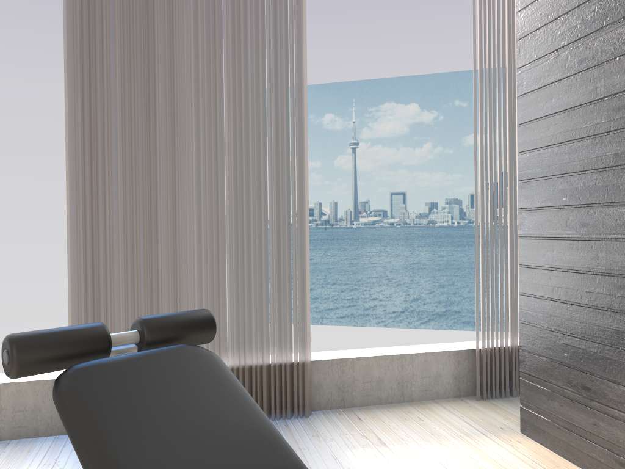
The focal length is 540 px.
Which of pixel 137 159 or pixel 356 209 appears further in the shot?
pixel 356 209

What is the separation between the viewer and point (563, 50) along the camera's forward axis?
215 centimetres

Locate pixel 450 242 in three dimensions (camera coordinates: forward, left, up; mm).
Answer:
(30859, -7847, -470)

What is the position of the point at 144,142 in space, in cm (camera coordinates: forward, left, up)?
(250, 77, 42)

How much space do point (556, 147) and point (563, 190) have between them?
18 centimetres

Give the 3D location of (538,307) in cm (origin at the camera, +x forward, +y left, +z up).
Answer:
(232, -97, -31)

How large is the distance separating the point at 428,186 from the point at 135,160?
1170 inches

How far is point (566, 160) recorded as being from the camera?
84.1 inches

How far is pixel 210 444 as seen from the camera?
0.94m

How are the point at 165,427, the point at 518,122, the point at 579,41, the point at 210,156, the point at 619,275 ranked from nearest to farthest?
the point at 165,427
the point at 619,275
the point at 579,41
the point at 518,122
the point at 210,156

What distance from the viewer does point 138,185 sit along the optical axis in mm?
2498

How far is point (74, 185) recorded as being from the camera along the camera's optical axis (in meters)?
2.45

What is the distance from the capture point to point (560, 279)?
218 cm

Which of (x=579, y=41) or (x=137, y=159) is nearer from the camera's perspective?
(x=579, y=41)

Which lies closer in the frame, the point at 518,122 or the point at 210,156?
the point at 518,122

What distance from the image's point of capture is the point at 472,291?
3057 cm

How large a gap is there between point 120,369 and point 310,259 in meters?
32.2

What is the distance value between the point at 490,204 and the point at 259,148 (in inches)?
50.7

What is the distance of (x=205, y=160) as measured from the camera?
2569mm

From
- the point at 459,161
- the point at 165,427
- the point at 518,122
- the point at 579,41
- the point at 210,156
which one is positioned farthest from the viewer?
the point at 459,161

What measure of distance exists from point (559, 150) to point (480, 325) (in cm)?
3000

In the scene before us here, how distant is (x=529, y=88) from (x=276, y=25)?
123 centimetres

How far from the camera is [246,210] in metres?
2.63
